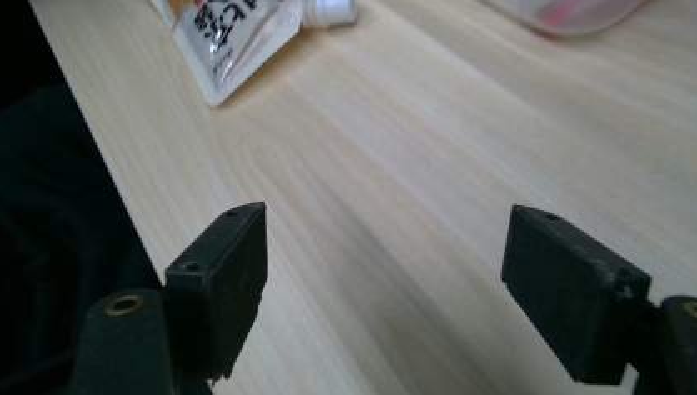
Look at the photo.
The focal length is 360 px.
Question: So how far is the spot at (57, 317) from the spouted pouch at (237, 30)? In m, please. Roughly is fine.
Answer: Around 0.21 meters.

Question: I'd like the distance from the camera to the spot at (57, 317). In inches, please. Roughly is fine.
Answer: Around 9 inches.

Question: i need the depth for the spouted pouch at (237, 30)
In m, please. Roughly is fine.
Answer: Around 0.20 meters.

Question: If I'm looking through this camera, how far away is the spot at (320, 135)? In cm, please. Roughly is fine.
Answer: Around 17 centimeters.

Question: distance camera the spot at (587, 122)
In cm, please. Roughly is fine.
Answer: Around 14 centimeters.

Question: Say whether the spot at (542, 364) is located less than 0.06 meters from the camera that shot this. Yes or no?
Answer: No.

